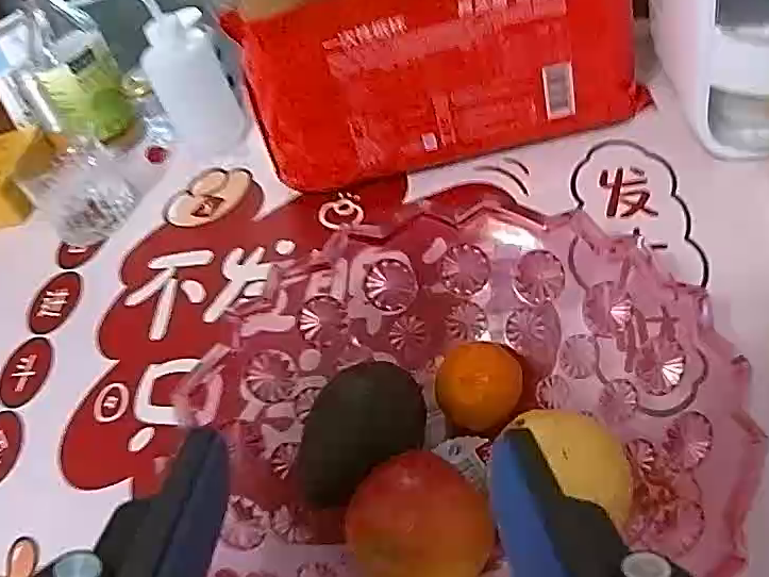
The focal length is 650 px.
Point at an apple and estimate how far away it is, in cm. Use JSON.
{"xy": [420, 526], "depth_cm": 25.5}
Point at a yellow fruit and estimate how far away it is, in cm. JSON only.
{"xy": [580, 457], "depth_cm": 24.6}
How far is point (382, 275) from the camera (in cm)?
36.1
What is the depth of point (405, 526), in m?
0.257
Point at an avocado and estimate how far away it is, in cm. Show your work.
Position in the image: (362, 430)
Opposite edges: (294, 476), (416, 381)
Apparent size = sqrt((416 - 294)^2 + (476 - 381)^2) = 155 px
Actual size: about 7.4 cm
Distance = focal length * actual size / apparent size = 650 * 7.4 / 155 = 31.0 cm
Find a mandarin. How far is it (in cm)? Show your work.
Position in the image: (479, 388)
Opposite edges: (434, 389), (528, 389)
Apparent size = 528 - 434 = 94 px
Actual size: about 4.8 cm
Distance = focal length * actual size / apparent size = 650 * 4.8 / 94 = 33.2 cm
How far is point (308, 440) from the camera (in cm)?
30.5
